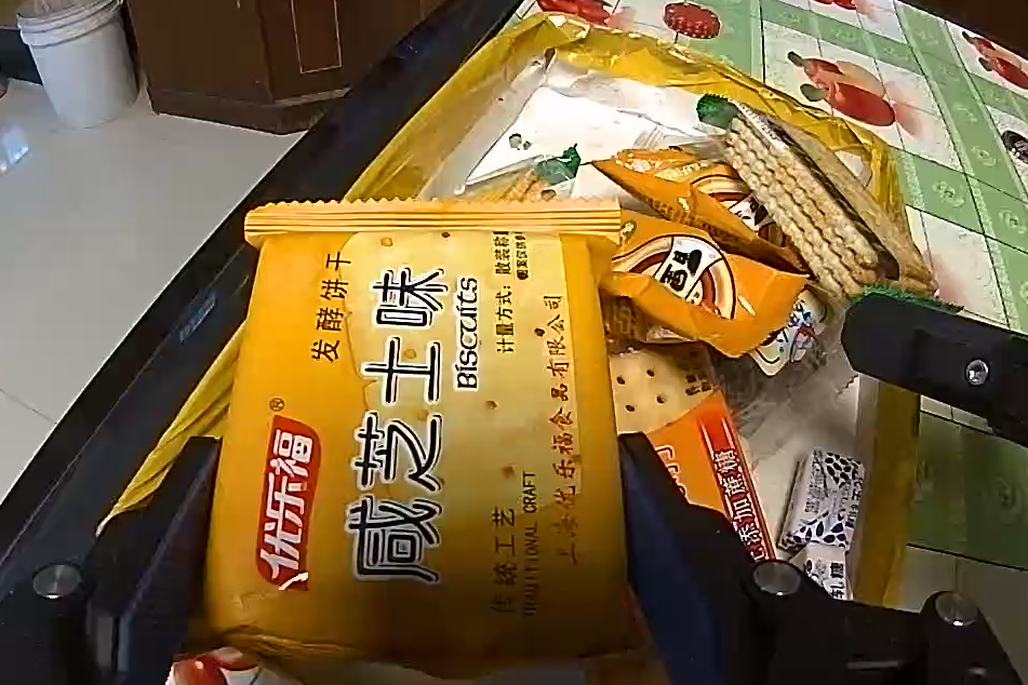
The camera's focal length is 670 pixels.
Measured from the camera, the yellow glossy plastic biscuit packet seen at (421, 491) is 98 mm away.
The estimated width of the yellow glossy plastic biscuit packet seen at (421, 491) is 64 mm.
